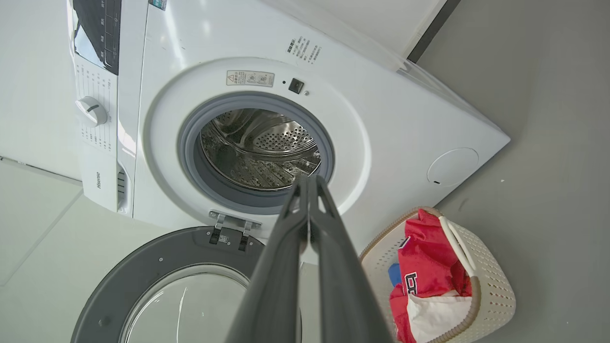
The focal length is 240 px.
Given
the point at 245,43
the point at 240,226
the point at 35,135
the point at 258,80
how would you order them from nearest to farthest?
the point at 245,43 → the point at 258,80 → the point at 240,226 → the point at 35,135

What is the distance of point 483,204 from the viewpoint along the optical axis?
1.770 feet

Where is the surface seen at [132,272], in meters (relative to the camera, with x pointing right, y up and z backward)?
(-0.372, -0.218, -0.510)

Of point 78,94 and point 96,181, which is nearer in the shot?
point 78,94

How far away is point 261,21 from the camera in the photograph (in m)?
0.344

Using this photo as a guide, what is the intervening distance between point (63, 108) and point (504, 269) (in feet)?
5.400

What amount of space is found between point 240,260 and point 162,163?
0.967ft

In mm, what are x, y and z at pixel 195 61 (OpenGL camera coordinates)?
(-175, 176, -378)

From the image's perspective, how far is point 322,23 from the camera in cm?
43.7

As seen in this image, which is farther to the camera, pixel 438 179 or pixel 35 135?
pixel 35 135

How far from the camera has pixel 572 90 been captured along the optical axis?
43.9 centimetres

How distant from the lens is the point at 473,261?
382mm

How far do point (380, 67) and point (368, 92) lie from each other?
4.3 cm

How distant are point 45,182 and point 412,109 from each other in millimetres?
1714

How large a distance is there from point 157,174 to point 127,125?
13.0 cm

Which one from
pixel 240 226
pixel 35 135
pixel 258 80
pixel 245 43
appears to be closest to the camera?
pixel 245 43

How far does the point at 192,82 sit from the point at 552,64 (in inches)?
28.83

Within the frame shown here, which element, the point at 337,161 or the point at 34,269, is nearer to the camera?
the point at 337,161

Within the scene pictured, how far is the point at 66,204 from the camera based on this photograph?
1.121m

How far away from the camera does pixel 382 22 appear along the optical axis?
870mm

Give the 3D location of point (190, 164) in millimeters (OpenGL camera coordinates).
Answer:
(-257, 16, -540)

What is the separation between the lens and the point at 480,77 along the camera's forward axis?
653 mm

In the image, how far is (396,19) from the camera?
862 mm
